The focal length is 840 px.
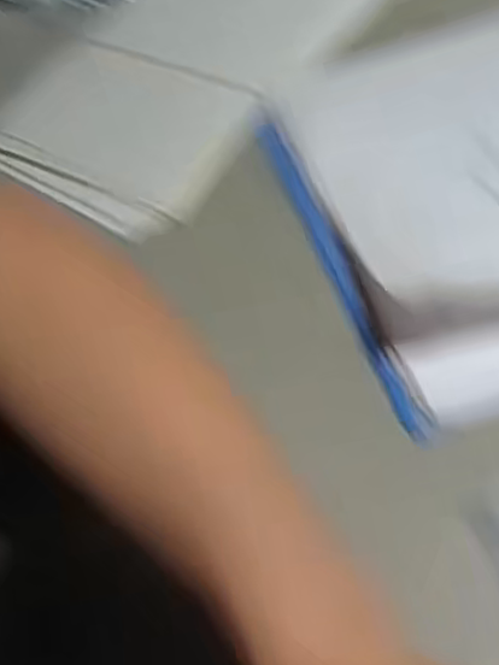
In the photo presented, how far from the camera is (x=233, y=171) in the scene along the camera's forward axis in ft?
1.38

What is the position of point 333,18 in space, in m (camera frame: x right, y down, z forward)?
(0.050, -0.188, 0.494)

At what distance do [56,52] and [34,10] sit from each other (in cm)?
6.3

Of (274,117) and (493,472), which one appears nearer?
(493,472)

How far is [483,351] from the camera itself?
34.6 cm

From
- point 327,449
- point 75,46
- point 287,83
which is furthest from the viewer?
point 75,46

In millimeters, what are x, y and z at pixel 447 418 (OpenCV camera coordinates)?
(81, 35, 336)

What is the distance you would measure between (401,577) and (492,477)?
5.3cm

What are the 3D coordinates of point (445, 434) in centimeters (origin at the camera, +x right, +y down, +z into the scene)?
(7.9, 4.1, 33.3)

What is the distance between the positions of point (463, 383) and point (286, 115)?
0.600 feet

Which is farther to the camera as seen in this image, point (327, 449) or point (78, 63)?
point (78, 63)

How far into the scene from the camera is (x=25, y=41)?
531 millimetres

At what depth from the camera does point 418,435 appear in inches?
13.16

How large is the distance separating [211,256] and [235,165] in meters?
0.05

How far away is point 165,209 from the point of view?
0.42 meters

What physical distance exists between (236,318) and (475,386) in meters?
0.12

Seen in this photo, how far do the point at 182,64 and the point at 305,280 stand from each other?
171 millimetres

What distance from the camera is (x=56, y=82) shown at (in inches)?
19.56

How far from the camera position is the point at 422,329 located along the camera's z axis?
1.161 feet

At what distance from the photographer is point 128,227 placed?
0.42 metres

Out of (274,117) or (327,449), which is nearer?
(327,449)

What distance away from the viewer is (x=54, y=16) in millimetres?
545

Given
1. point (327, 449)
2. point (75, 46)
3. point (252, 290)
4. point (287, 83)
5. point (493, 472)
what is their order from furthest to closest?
point (75, 46) → point (287, 83) → point (252, 290) → point (327, 449) → point (493, 472)
